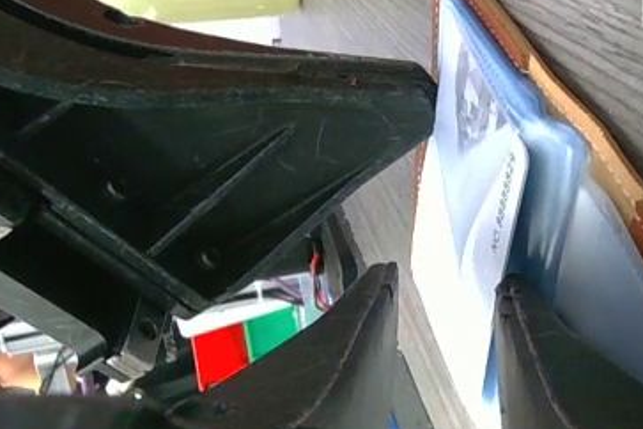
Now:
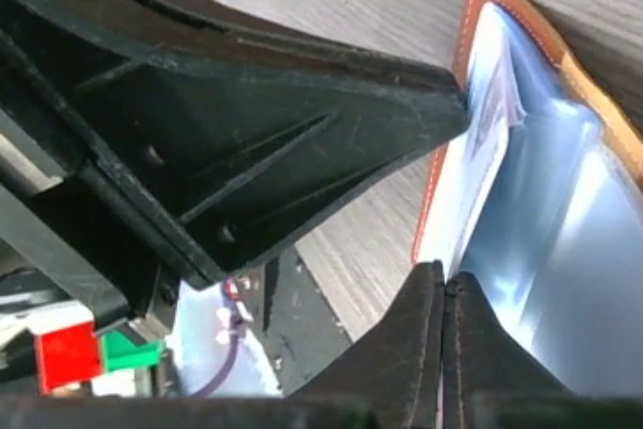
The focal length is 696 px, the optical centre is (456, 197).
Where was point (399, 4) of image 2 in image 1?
[407, 18]
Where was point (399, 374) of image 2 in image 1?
on the gripper
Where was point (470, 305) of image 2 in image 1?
on the gripper
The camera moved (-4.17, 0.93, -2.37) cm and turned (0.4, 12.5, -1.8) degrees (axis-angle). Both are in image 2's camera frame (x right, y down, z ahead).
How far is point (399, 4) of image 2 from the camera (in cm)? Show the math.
Match in image 1: (407, 18)
Lens distortion: small
Corrected for the turn = (407, 18) rotated by (-0.4, -12.5, 1.8) degrees = (256, 12)
Shift in x = 256 - 399 = -143 px
Pixels from centre = 256 - 456 = -200 px
Depth = (focal length × move right - pixels from centre × move ahead) / shift = (696 × (-4.17) - (-200) × (-2.37)) / (-143) = (-2902.32 - 474) / (-143) = -3376.32 / (-143) = 23.6 cm
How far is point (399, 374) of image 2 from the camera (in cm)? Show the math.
Match in image 1: it moves with the camera, so can't triangulate
Depth ≈ 8.6 cm
